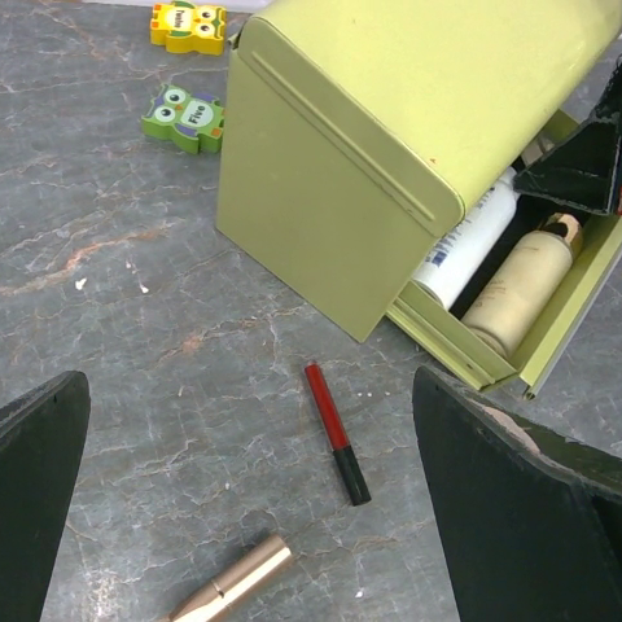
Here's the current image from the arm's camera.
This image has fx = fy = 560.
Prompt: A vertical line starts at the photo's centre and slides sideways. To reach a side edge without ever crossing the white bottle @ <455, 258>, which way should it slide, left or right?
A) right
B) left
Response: B) left

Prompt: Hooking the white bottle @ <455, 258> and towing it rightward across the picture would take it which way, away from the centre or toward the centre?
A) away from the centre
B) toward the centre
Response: A) away from the centre

